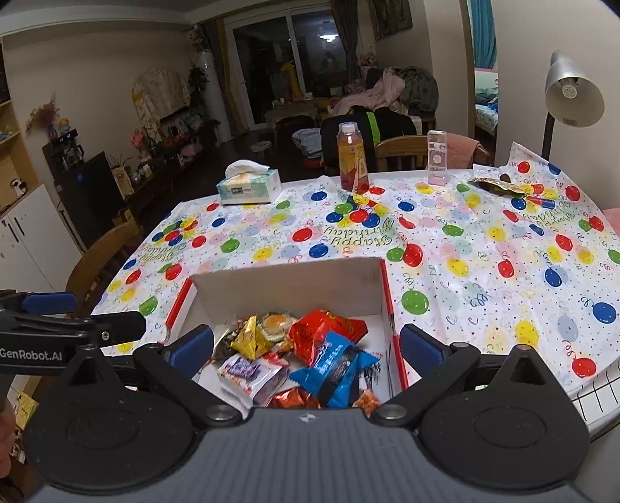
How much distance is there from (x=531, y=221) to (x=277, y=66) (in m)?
5.00

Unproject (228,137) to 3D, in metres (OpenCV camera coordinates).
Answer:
(-1.368, -2.100, 4.594)

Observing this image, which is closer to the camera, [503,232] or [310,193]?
[503,232]

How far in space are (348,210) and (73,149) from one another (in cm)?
263.7

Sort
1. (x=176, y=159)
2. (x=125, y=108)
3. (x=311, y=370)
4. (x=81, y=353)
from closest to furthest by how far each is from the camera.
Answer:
(x=81, y=353)
(x=311, y=370)
(x=125, y=108)
(x=176, y=159)

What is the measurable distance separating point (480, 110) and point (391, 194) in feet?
11.53

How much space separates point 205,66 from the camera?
150.61 inches

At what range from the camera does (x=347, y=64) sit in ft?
13.27

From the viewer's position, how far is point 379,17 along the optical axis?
2727 millimetres

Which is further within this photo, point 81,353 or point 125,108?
point 125,108

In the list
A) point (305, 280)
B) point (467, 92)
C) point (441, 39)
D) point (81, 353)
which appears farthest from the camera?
point (467, 92)

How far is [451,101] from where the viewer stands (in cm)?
182.1

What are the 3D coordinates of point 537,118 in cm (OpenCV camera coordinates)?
(83.8, -50.7, 70.9)

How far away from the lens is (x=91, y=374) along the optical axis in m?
0.07

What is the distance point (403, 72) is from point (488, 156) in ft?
5.15

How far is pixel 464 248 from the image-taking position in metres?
0.49

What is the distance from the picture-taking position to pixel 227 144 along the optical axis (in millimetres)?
4342

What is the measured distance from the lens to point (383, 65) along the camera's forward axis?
131.47 inches

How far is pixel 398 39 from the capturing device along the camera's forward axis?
2.29m

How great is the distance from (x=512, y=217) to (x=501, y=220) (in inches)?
1.81

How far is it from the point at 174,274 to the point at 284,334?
33.4 centimetres

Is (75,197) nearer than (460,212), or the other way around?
(460,212)

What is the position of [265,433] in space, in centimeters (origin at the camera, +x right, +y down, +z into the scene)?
(-0.8, 3.5, 4.9)
